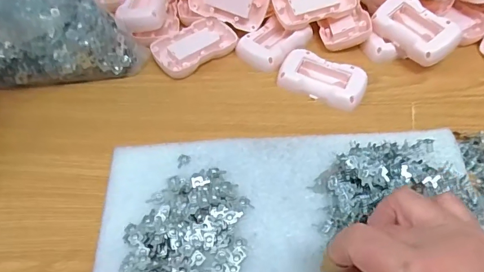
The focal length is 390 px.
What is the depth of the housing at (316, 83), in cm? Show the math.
Edges: (280, 66), (364, 93)
Real size ≈ 8.9 cm
Apparent size = √((364 - 280)² + (93 - 66)²) = 88 px
Depth = focal length × real size / apparent size = 390 × 8.9 / 88 = 39.4 cm
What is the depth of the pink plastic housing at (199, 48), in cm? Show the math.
Edges: (158, 64), (231, 28)
Real size ≈ 8.8 cm
Apparent size = √((231 - 158)² + (64 - 28)²) = 81 px
Depth = focal length × real size / apparent size = 390 × 8.8 / 81 = 42.4 cm
